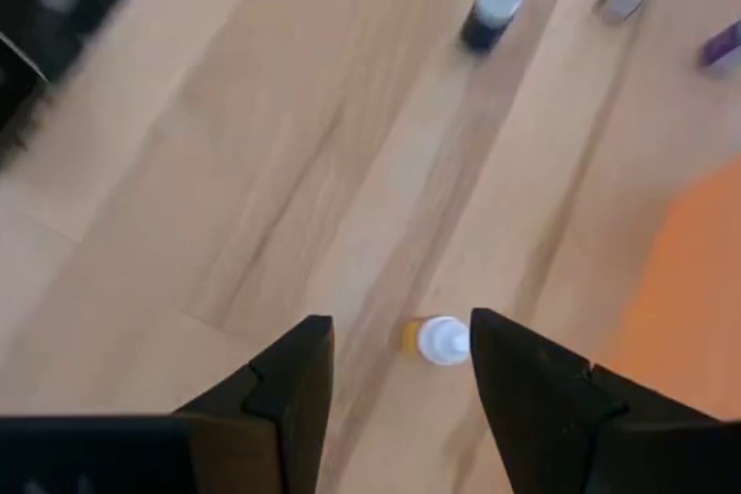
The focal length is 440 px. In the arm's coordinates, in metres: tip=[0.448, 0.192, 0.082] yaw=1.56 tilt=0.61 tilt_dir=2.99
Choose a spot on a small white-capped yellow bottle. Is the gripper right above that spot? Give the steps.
Small white-capped yellow bottle: at (438, 340)
Where the gripper would land: (369, 338)
Gap right in the image ~ 0.019 m
Gap up in the image ~ -0.002 m
Image right, in the arm's axes = (cos(yaw), sin(yaw)) = (cos(1.56), sin(1.56)) = (0.011, 1.000)
Image up, in the arm's axes = (-sin(yaw), cos(yaw)) = (-1.000, 0.011)
Move = gap right * image right + gap up * image up = 0.019 * (0.011, 1.000) + (-0.002) * (-1.000, 0.011) = (0.002, 0.019) m
New position = tip + move = (0.448, 0.192) + (0.002, 0.019) = (0.450, 0.211) m
Distance to move = sqrt(0.002**2 + 0.019**2) = 0.019 m
Lined up (within 0.02 m)? 0.019 < 0.02, so yes
